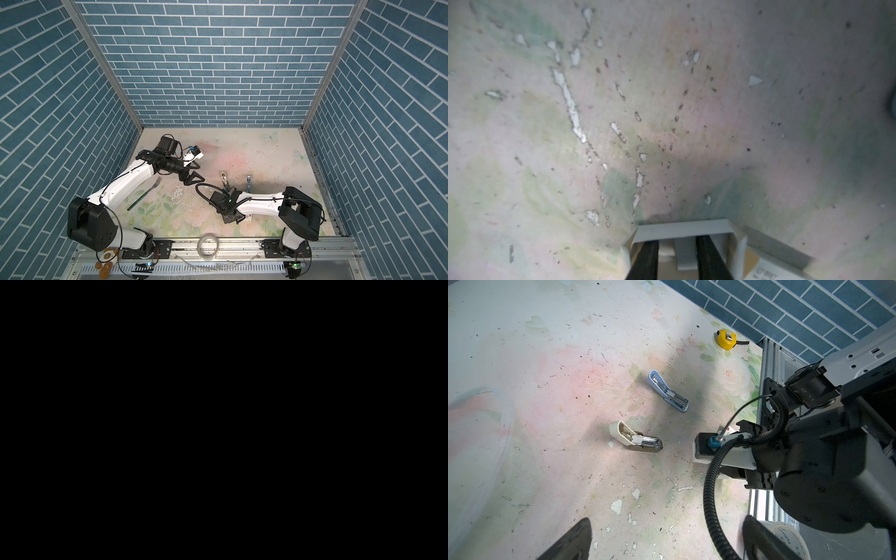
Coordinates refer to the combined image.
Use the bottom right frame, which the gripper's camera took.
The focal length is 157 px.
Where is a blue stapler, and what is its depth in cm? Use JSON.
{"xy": [667, 392], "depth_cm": 34.5}
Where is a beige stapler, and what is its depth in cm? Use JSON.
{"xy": [635, 437], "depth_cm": 28.4}
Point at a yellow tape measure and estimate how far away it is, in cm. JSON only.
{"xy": [726, 339], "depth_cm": 47.8}
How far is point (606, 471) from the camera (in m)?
0.268
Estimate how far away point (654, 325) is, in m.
0.434
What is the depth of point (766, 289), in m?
0.496
